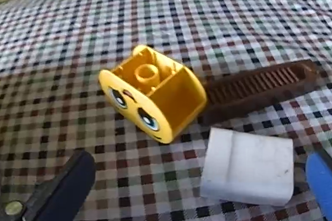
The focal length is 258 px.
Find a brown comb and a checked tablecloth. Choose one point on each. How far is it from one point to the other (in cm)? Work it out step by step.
Brown comb: pixel (261, 89), depth: about 17.6 cm
Checked tablecloth: pixel (250, 11), depth: about 27.6 cm
Offset in the image plane: about 8.5 cm
Depth offset = 27.6 - 17.6 = 10.0 cm
Straight-line distance = sqrt(offset in the image plane^2 + depth offset^2) = sqrt(8.5^2 + 10.0^2) = 13.1 cm
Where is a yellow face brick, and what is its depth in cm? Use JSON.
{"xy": [152, 99], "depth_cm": 12.9}
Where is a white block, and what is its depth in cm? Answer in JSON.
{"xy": [247, 172], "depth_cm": 12.2}
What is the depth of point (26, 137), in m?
0.15
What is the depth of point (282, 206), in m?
0.13
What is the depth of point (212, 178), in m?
0.12
